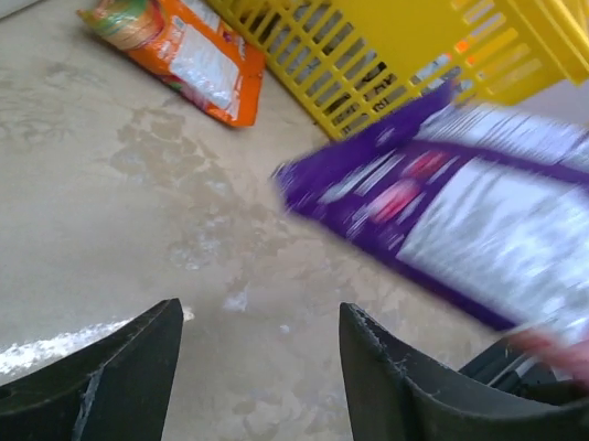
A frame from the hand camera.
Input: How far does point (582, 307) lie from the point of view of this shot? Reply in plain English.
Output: The depth of point (582, 307) is 5.6 inches.
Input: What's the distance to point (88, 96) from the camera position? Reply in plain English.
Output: The camera sees point (88, 96) at a depth of 12.9 inches.
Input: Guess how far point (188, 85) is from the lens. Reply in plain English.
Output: Looking through the camera, point (188, 85) is about 14.7 inches away.
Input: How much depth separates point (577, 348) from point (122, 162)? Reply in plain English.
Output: In this image, point (122, 162) is behind point (577, 348) by roughly 7.2 inches.
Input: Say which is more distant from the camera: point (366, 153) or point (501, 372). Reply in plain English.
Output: In this photo, of point (366, 153) and point (501, 372), the more distant one is point (501, 372).
